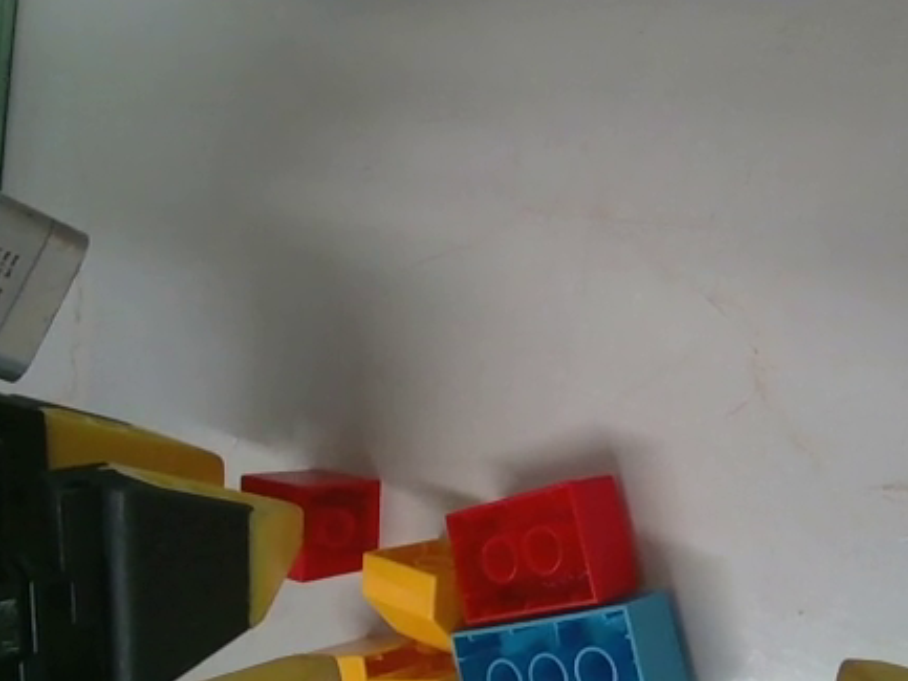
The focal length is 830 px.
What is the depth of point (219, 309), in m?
0.35
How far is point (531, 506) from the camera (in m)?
0.22
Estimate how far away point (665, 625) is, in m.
0.21
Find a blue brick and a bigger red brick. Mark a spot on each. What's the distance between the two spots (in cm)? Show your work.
Blue brick: pixel (569, 671), depth ~ 21.4 cm
Bigger red brick: pixel (539, 545), depth ~ 22.2 cm
Difference across the image ~ 3.2 cm
Depth difference = 22.2 - 21.4 = 0.8 cm
Straight-line distance = sqrt(difference across the image**2 + depth difference**2) = sqrt(3.2**2 + 0.8**2) = 3.3 cm
